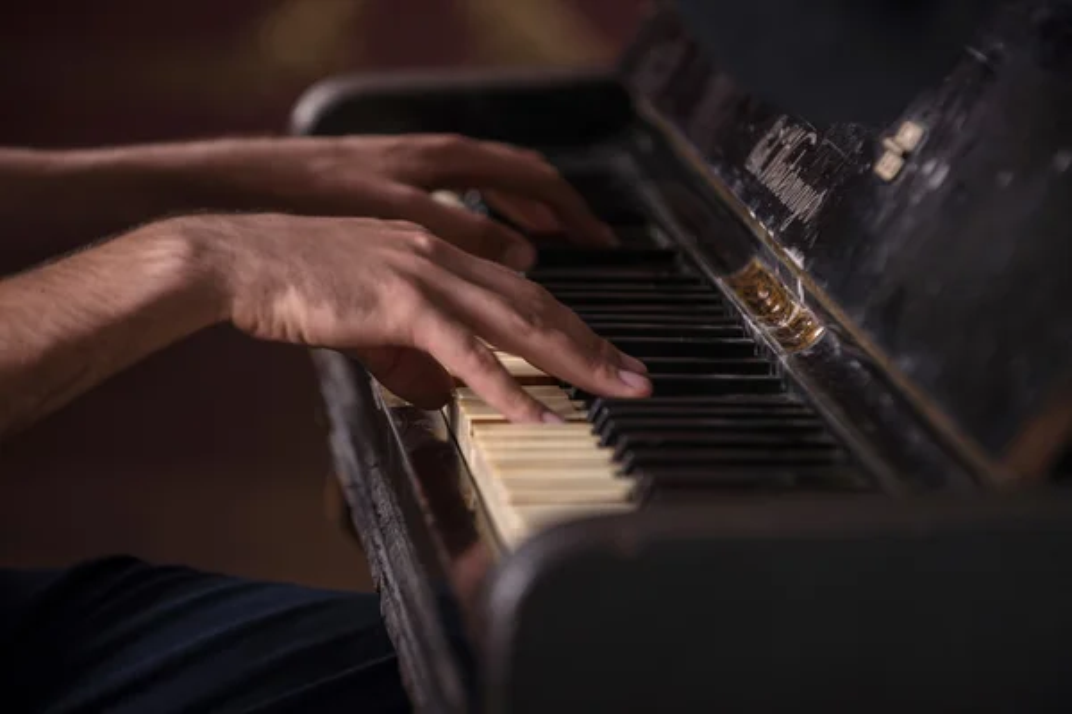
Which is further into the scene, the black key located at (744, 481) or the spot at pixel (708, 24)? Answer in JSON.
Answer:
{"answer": "spot at pixel (708, 24)"}
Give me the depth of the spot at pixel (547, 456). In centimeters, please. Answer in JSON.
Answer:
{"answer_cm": 94.5}
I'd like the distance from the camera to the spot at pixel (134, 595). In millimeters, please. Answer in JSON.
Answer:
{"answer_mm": 1163}
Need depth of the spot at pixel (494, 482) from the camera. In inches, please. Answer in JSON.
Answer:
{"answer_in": 36.4}
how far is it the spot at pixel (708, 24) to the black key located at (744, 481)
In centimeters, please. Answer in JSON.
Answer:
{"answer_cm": 50.7}
